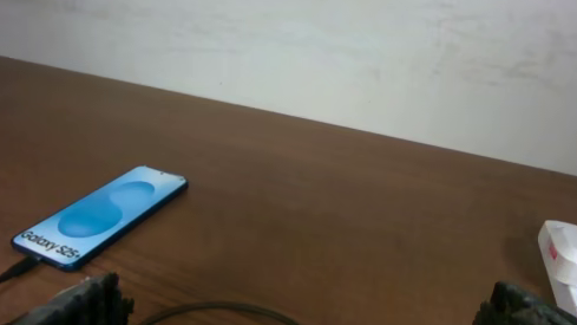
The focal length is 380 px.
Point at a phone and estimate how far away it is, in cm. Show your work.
Position in the image: (73, 234)
Opposite edges: (38, 257), (180, 176)
Apparent size = √((180 − 38)² + (257 − 176)²) = 163 px
Real size ≈ 15.8 cm
Depth = focal length × real size ÷ apparent size = 380 × 15.8 ÷ 163 = 36.8 cm
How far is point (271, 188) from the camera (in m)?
0.46
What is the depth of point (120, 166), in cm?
47.1
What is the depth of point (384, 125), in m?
0.62
